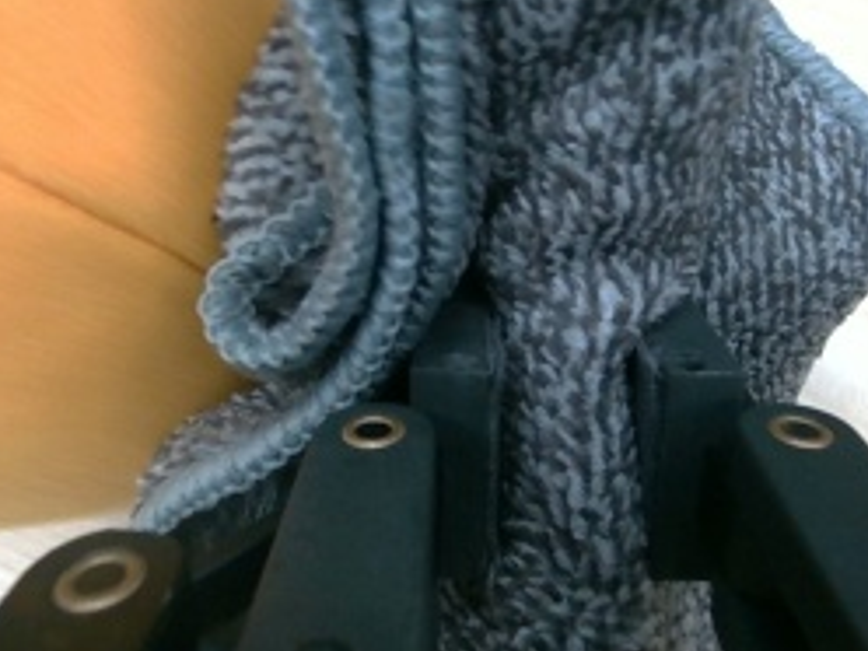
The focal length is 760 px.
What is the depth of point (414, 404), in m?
0.075
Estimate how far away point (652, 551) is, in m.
0.076
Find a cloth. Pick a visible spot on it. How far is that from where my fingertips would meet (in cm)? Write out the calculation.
Where the fingertips would meet: pixel (534, 306), depth ≈ 11.2 cm
Cloth: pixel (680, 169), depth ≈ 8.2 cm
Ahead = object depth − fingertip depth = 8.2 − 11.2 = -3.0 cm
Right of the fingertips ≈ 1.3 cm
Down from the fingertips ≈ -1.6 cm
Straight-line distance = √(ahead² + right² + down²) = √((-3.0)² + 1.3² + (-1.6)²) = 3.6 cm
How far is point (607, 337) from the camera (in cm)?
7.9
